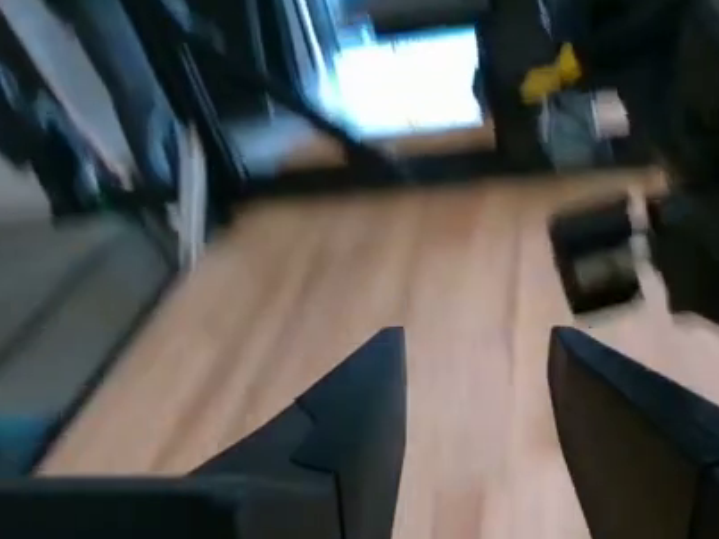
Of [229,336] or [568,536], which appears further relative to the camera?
[229,336]

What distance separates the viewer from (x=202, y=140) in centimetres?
67.6

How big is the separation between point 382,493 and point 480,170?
581 millimetres

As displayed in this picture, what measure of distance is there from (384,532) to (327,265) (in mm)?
510

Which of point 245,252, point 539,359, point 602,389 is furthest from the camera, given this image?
point 245,252

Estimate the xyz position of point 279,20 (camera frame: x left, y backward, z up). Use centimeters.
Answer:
(8.5, -62.3, 26.7)

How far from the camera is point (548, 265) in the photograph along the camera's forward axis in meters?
0.50

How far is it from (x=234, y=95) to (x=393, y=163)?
7.52 inches

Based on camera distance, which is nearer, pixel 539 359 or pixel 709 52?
pixel 709 52

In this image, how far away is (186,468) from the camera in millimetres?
437

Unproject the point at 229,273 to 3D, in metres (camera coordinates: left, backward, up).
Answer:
(0.134, -0.624, -0.004)

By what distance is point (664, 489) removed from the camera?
0.06 meters

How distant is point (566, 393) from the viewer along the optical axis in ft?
0.30

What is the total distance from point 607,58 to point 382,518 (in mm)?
254

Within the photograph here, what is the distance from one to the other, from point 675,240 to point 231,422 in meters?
0.36

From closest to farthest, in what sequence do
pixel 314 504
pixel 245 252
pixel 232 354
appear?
pixel 314 504 < pixel 232 354 < pixel 245 252

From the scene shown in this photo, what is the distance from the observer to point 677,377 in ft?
1.22

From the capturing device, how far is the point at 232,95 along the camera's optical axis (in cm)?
65.5

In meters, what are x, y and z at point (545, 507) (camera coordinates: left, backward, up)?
(-0.110, -0.333, -0.141)

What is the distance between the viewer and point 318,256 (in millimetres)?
607

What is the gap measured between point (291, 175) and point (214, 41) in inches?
6.94

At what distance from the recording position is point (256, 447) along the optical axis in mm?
65

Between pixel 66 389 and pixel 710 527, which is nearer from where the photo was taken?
pixel 710 527
